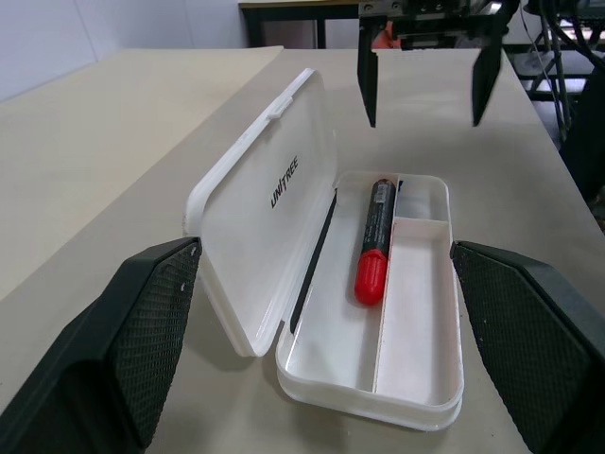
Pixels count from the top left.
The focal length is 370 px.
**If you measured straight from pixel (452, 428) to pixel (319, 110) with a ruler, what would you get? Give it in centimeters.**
Pixel (319, 110) lies at a distance from pixel (452, 428) of about 19.1 centimeters.

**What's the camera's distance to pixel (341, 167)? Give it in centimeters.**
Along the camera's viewing axis, pixel (341, 167) is 31.3 centimeters out.

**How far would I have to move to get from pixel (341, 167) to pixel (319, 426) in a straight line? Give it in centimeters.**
The real-world distance between pixel (341, 167) and pixel (319, 426) is approximately 21.0 centimeters.

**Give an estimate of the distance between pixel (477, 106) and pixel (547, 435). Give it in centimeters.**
Pixel (547, 435) lies at a distance from pixel (477, 106) of about 26.6 centimeters.

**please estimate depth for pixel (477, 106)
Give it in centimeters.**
The estimated depth of pixel (477, 106) from the camera is 27.8 centimeters.

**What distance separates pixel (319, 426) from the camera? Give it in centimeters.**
The distance between the lens and pixel (319, 426) is 15.3 centimeters.

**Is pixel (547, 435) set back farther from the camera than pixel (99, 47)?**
No.

